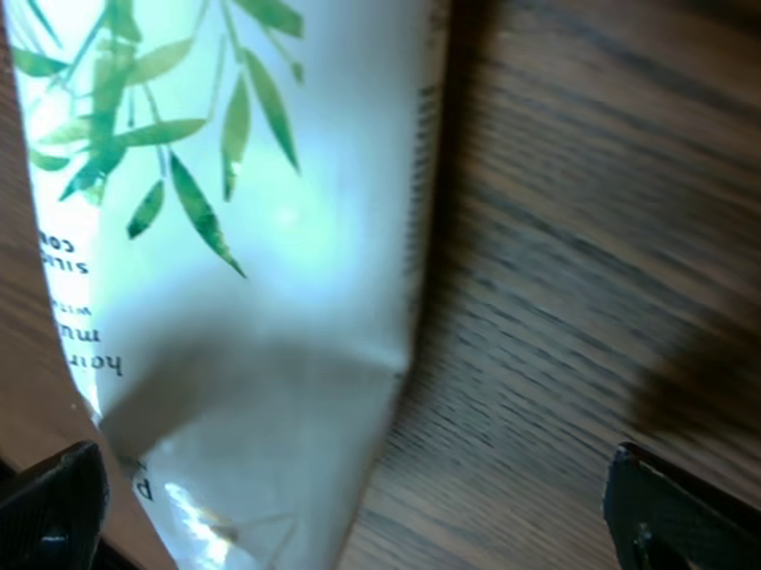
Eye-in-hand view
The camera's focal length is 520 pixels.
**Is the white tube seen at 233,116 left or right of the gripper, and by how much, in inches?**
0.6 in left, more or less.

